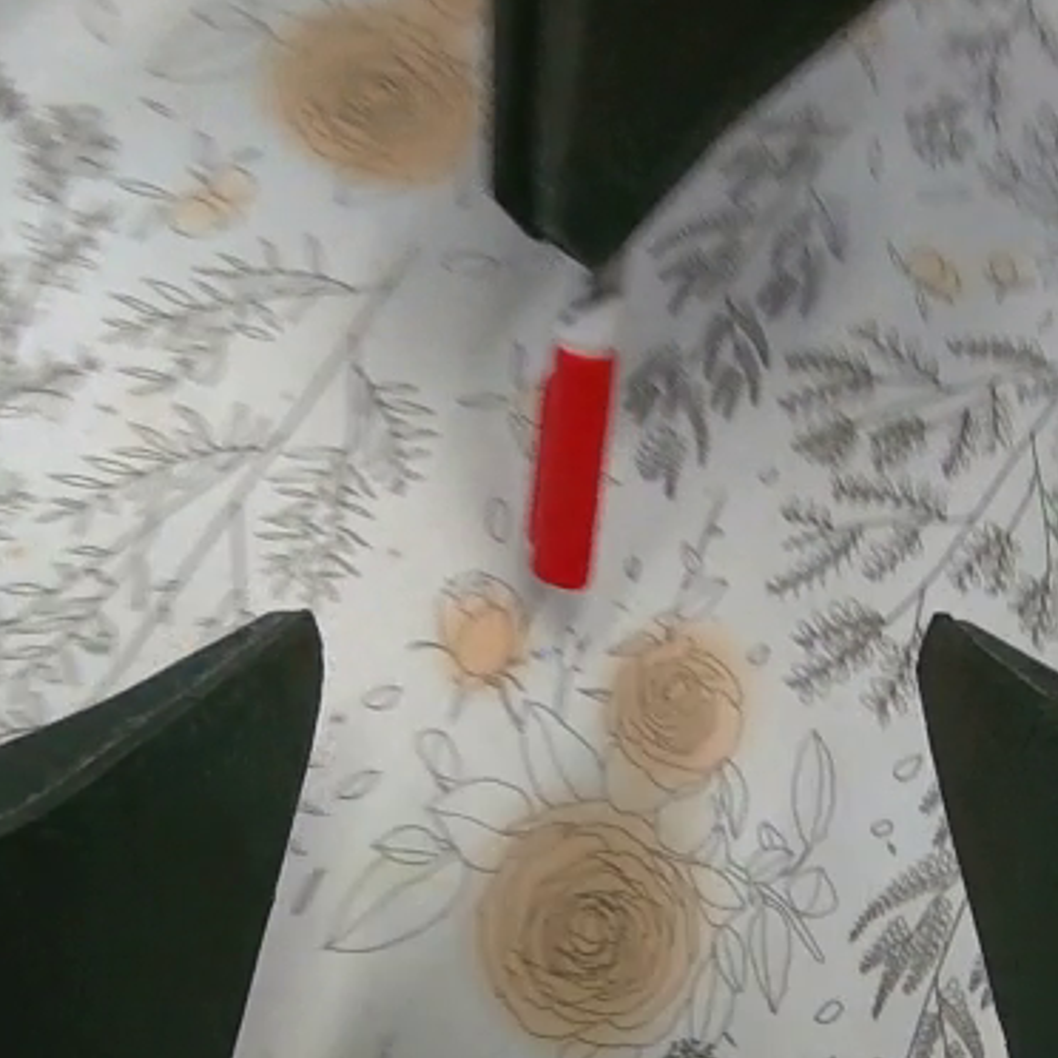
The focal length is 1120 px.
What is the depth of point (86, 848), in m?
0.088
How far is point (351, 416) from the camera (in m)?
0.213
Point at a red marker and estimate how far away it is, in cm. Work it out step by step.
Position in the image: (581, 376)
Edges: (556, 586), (588, 303)
Apparent size = sqrt((588 - 556)^2 + (586 - 303)^2) = 285 px
Physical size ≈ 4.9 cm
Depth = focal length * physical size / apparent size = 1120 * 4.9 / 285 = 19.3 cm
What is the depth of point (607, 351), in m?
0.178
